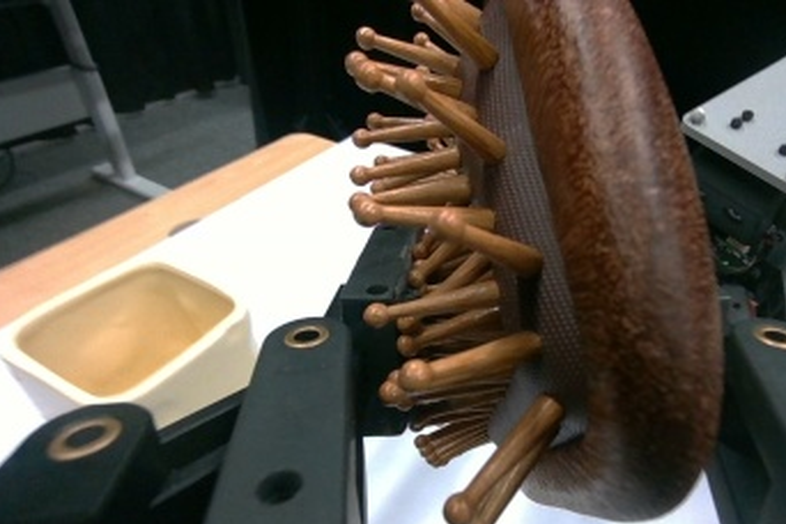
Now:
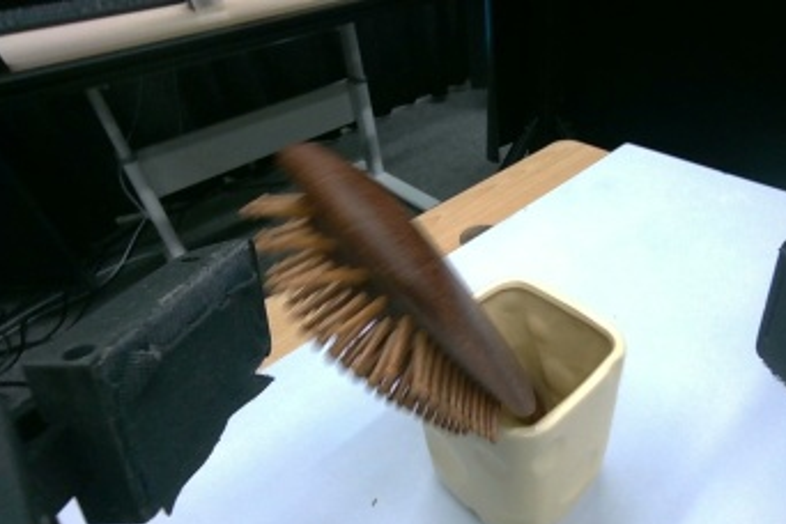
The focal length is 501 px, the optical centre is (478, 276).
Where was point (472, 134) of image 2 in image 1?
[245, 134]
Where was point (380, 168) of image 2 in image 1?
[131, 172]
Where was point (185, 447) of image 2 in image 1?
on the gripper
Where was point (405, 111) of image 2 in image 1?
[164, 107]
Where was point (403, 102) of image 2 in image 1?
[159, 97]
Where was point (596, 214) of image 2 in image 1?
[315, 203]
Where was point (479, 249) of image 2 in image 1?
[185, 243]
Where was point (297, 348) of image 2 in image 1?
out of view
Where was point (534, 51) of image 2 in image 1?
[293, 47]
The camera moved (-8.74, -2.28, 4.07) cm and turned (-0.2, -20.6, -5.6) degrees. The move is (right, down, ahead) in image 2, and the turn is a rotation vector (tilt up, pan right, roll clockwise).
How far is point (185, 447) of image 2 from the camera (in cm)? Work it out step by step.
In image 1: it moves with the camera, so can't triangulate
Estimated depth ≈ 6.8 cm
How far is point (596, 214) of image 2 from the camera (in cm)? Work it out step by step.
In image 1: (315, 203)
Lens distortion: small
With the camera's turn undone = (315, 203) rotated by (0.2, 20.6, 5.6) degrees = (508, 198)
Parallax in x = 508 - 596 = -88 px
Pixels from centre = 508 - 478 = 30 px
Depth = (focal length × move right - pixels from centre × move ahead) / parallax = (501 × (-8.74) - 30 × 4.07) / (-88) = (-4378.74 - 122.1) / (-88) = -4500.84 / (-88) = 51.1 cm
